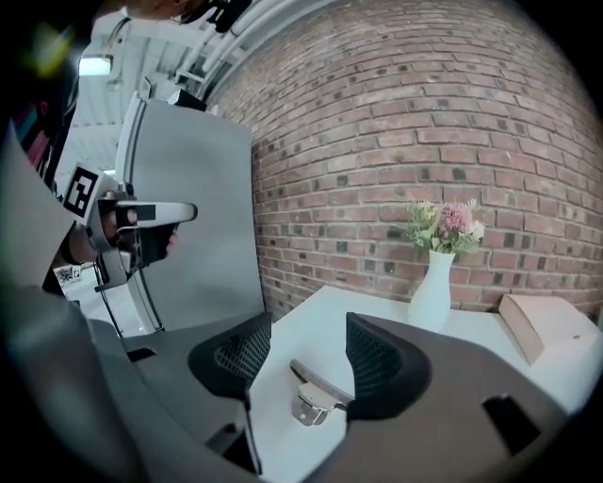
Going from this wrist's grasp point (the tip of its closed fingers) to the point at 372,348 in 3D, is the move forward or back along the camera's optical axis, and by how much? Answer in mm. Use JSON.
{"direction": "back", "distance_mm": 44}

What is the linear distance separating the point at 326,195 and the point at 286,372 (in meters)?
0.543

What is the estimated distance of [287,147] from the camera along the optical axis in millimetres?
588

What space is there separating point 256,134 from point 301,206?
1.812ft

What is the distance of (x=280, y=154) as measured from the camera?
2.039ft

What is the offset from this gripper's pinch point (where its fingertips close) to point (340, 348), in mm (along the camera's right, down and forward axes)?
(92, 190, 173)

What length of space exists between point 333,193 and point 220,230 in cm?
48.9

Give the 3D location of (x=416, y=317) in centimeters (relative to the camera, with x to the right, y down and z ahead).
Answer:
(29.1, 19.1, 28.4)

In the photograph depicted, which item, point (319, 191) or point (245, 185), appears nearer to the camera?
point (319, 191)

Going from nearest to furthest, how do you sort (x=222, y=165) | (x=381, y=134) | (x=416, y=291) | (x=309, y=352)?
(x=309, y=352), (x=416, y=291), (x=381, y=134), (x=222, y=165)

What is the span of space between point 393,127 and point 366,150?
119 millimetres

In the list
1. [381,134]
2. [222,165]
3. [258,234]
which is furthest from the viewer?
[258,234]

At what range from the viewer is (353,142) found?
42.6cm

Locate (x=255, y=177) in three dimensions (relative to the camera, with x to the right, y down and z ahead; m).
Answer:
(-0.272, -0.371, 0.751)

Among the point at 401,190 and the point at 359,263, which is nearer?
the point at 401,190

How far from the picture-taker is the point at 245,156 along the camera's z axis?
24.24 inches

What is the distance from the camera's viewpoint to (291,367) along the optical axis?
23.5 cm

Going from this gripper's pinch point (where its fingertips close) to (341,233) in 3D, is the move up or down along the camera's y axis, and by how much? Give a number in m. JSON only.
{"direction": "up", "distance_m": 0.088}

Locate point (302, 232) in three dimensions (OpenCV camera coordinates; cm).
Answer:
(-0.2, -4.5, 62.1)

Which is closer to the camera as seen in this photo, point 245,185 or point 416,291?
point 416,291

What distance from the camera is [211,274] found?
537 mm

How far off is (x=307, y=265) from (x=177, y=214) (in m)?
0.540

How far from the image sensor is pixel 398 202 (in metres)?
0.389

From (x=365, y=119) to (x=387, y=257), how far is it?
0.486m

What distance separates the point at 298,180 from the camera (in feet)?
1.933

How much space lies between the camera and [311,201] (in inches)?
22.40

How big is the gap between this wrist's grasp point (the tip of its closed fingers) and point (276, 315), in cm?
87.4
